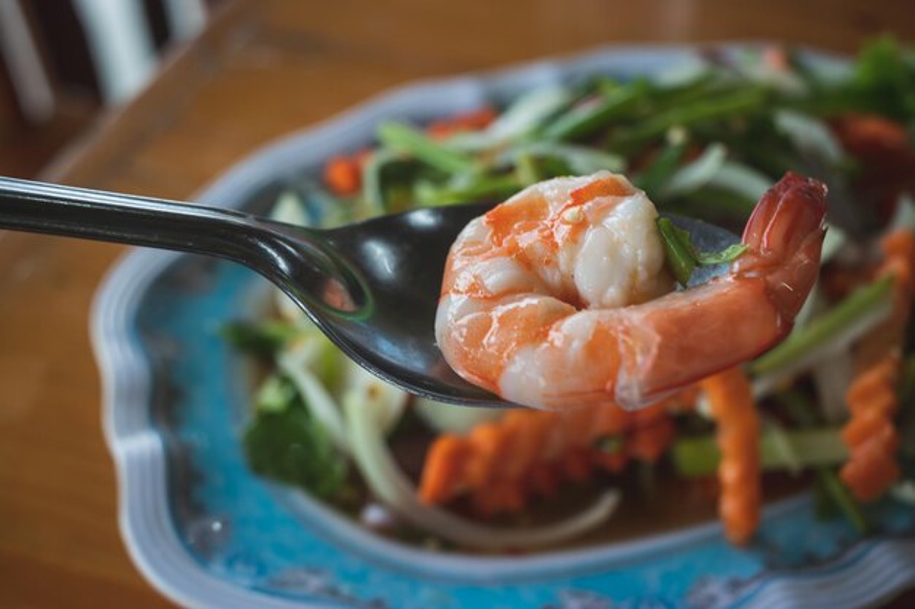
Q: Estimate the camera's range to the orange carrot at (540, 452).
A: 293 mm
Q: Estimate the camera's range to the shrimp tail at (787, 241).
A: 216 mm
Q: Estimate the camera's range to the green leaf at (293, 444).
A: 297 mm
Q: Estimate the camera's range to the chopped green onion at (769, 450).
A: 294 mm
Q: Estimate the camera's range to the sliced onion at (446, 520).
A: 294 mm
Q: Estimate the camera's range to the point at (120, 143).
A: 358 mm
